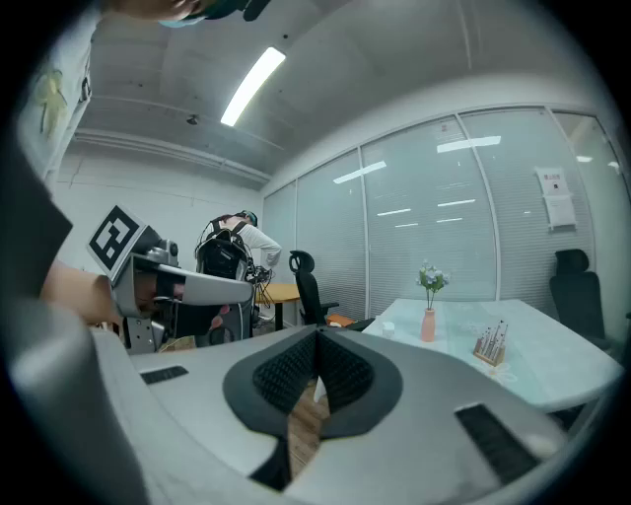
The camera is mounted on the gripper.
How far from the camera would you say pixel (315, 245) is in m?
1.91
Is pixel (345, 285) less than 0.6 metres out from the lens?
no
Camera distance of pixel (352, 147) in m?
1.55
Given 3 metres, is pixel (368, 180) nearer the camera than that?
yes
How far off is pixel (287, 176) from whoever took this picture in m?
2.52
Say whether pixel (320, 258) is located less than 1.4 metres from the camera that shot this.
no
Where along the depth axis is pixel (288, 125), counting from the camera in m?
2.17
